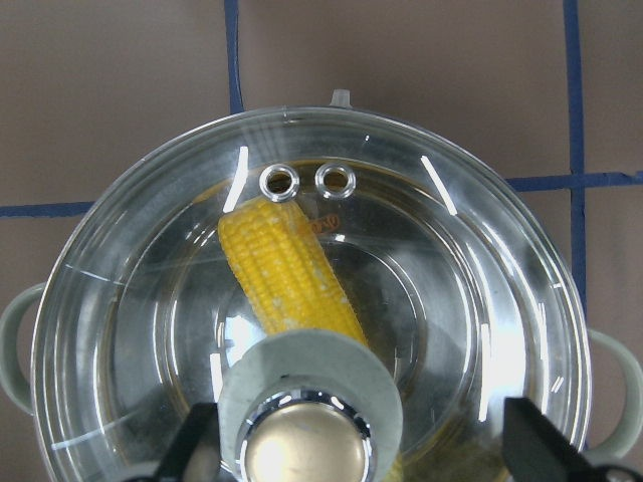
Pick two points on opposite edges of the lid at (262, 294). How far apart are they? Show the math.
Physical size ≈ 23.2 cm
Edges: (45, 294), (576, 294)
Size in the image = 576 − 45 = 531 px
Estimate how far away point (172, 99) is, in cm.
33.8
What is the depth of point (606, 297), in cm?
33.3
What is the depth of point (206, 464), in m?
0.128
